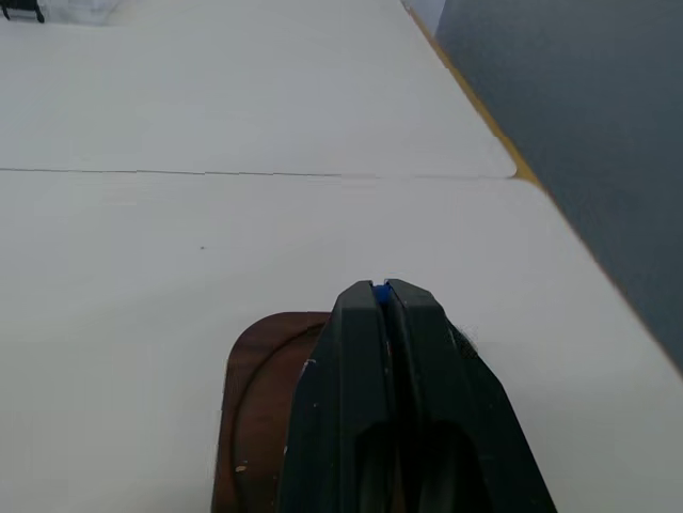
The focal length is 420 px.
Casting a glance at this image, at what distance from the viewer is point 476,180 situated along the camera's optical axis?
269mm

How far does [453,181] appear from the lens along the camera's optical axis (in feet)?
0.87

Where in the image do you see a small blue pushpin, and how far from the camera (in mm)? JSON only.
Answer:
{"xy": [381, 290], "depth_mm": 88}

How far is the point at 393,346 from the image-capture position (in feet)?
0.25

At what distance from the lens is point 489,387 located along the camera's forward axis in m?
0.06

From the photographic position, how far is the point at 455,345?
6.8 centimetres

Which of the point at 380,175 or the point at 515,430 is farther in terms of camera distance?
the point at 380,175

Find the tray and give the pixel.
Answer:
(257, 406)

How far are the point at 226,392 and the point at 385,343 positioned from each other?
3.36 inches

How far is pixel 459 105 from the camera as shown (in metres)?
0.35

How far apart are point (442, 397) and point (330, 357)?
0.02m

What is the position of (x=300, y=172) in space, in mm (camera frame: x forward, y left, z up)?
(250, 21, 49)

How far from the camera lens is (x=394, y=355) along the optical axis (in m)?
0.07

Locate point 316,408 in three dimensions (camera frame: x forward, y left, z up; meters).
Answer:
(0.061, 0.003, -0.022)

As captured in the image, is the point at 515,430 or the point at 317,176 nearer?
the point at 515,430

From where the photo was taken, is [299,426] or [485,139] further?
[485,139]

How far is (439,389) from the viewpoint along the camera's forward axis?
0.06m
